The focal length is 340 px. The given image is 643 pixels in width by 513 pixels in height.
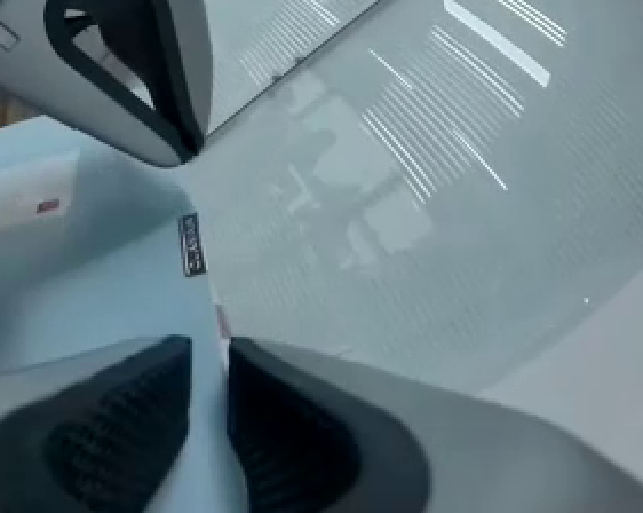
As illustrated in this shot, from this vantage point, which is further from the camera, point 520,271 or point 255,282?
point 255,282

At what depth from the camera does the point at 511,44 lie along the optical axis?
0.898 metres

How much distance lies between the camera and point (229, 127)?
3.809 ft

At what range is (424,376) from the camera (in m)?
0.865

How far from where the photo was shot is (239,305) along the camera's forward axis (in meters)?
1.041

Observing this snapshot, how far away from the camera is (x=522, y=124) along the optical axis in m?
0.873

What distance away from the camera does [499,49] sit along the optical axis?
2.972 ft

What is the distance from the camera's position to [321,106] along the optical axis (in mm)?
1059

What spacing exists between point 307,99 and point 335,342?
749 millimetres

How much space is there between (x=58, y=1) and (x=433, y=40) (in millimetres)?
1163

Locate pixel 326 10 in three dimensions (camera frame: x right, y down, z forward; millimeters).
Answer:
(69, -900, 1104)

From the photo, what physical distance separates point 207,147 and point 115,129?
3.873 feet

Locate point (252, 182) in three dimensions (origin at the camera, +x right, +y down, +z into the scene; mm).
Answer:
(-218, -239, 1095)

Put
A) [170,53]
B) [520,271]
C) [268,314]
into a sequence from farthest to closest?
[268,314] > [520,271] > [170,53]

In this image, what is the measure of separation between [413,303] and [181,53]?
86.3 cm

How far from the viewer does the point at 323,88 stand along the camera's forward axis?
3.492 ft

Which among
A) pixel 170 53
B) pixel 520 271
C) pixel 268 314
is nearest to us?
pixel 170 53

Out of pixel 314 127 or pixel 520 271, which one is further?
pixel 314 127

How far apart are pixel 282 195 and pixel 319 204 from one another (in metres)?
0.123

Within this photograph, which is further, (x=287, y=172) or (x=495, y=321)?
(x=287, y=172)

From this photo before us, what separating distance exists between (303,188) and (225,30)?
34.37 inches

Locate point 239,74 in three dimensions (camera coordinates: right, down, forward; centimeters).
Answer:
(-29.3, -70.2, 118.7)

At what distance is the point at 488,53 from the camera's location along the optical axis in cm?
91.7
